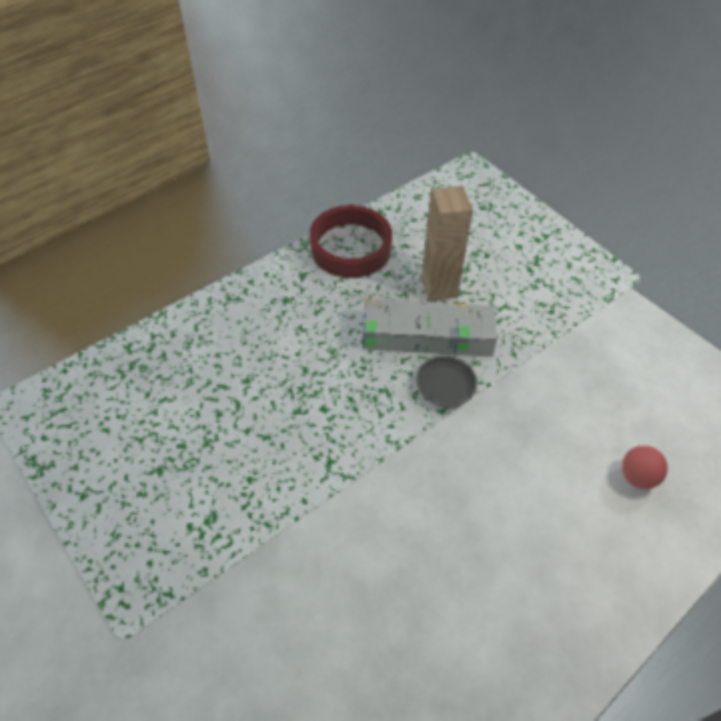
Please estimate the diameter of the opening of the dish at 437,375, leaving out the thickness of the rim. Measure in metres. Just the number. 0.055
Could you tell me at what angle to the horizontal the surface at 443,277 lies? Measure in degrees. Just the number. 90
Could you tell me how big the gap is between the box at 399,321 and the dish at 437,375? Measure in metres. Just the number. 0.009
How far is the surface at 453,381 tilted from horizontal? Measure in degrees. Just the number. 1
